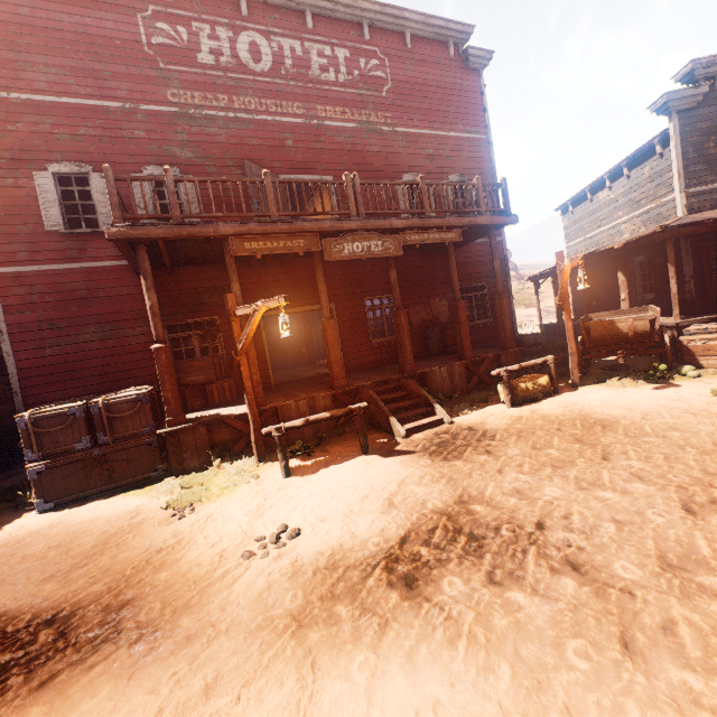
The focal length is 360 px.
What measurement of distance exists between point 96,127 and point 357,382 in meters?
9.21

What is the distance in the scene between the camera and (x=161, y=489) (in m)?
6.45

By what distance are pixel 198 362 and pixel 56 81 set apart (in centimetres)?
761

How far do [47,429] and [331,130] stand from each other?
36.4 feet

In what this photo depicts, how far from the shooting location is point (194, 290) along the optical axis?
391 inches

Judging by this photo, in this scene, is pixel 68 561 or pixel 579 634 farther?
pixel 68 561

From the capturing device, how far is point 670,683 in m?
2.03

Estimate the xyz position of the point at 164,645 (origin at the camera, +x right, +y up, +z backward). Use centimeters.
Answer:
(-158, -234, -292)

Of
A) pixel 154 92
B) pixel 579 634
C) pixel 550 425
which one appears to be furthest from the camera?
pixel 154 92

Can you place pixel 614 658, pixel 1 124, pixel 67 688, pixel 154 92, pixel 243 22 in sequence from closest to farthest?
pixel 614 658 → pixel 67 688 → pixel 1 124 → pixel 154 92 → pixel 243 22

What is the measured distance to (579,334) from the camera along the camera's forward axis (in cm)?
1606

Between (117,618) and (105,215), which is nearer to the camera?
(117,618)

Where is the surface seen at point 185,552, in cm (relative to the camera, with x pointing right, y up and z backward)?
(-207, -232, -429)

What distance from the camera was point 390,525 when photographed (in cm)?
413

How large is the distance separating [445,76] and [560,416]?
13341mm

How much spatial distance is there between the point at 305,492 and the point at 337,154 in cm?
1071

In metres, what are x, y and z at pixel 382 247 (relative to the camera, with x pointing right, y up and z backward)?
(0.58, 2.68, -8.63)

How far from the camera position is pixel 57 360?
870 cm

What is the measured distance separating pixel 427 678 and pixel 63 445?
7376mm

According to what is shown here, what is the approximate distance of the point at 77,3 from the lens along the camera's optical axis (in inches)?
350

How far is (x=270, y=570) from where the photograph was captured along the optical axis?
145 inches

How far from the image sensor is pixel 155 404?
794cm

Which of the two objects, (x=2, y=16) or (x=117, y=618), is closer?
(x=117, y=618)
